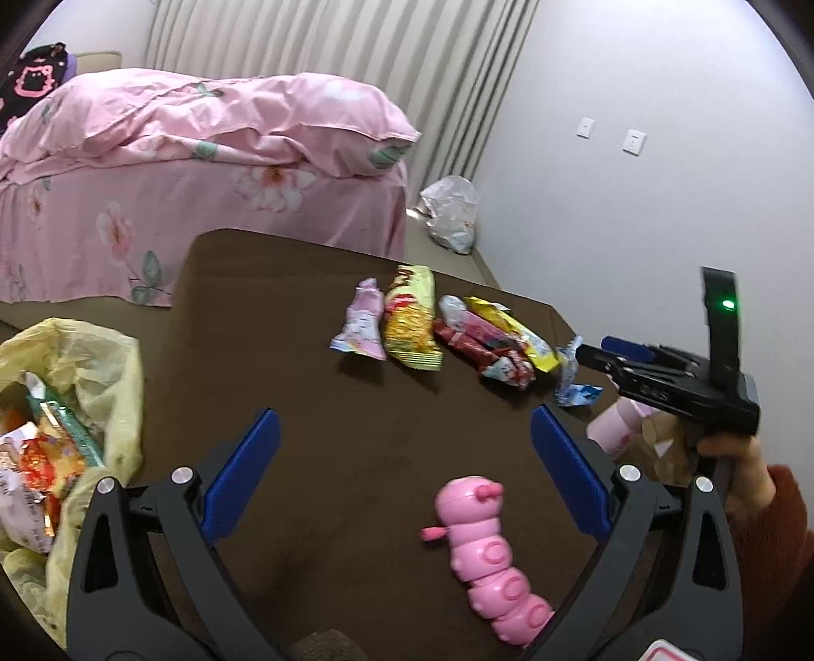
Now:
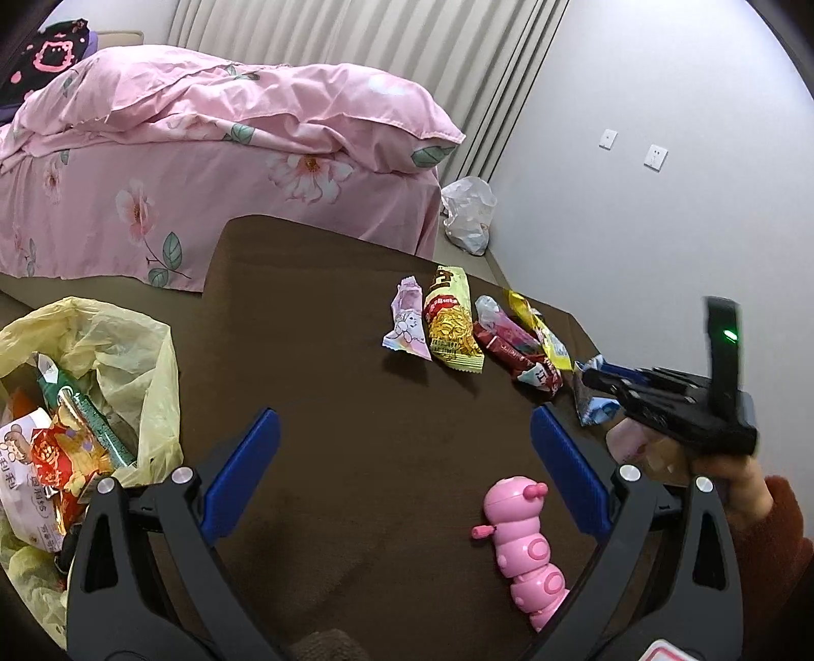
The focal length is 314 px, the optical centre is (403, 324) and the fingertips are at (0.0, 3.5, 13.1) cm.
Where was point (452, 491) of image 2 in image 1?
[406, 492]
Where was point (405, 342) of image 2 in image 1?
[356, 343]
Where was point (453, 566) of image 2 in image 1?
[409, 568]
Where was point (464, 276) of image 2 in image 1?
[428, 275]
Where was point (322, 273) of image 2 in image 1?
[282, 281]
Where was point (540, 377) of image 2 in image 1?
[506, 371]
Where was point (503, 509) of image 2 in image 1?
[454, 510]
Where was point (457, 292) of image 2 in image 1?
[417, 291]
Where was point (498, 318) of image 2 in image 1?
[465, 317]
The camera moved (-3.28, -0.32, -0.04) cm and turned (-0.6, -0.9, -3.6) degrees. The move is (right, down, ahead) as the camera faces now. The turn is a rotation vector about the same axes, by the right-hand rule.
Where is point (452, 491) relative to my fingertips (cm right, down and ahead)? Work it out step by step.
Same point in image 1: (406, 492)
Lens distortion: too large to triangulate
Depth by eye ≈ 17.1 cm
Right of the camera ≈ 3.0 cm
Down from the camera ≈ 10.3 cm
Offset = (right, down, depth) − fingertips = (3.0, 10.3, 17.1) − (0.0, 3.5, 13.1) = (3.0, 6.8, 4.0) cm
Between the fingers? no
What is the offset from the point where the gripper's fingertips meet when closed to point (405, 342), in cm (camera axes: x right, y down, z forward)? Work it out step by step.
Same point in image 1: (356, 343)
Lens distortion: small
Corrected for the turn = (356, 343) rotated by (0.6, 0.9, 3.6) degrees = (360, 337)
Parallax in x = 360 − 405 = -45 px
Pixels from centre = 360 − 403 = -43 px
Depth = (focal length × move right − pixels from centre × move ahead) ÷ parallax = (314 × (-3.28) − (-43) × (-0.04)) ÷ (-45) = (-1029.92 − 1.72) ÷ (-45) = -1031.64 ÷ (-45) = 22.9 cm
Right of the camera = (x − centre x) × depth ÷ focal length = (405 − 403) × 22.9 ÷ 314 = 0.1 cm
Down from the camera = (y − centre y) × depth ÷ focal length = (342 − 324) × 22.9 ÷ 314 = 1.3 cm
Offset = (right, down, depth) − fingertips = (0.1, 1.3, 22.9) − (0.0, 3.5, 13.1) = (0.1, -2.2, 9.8) cm
Between the fingers? no
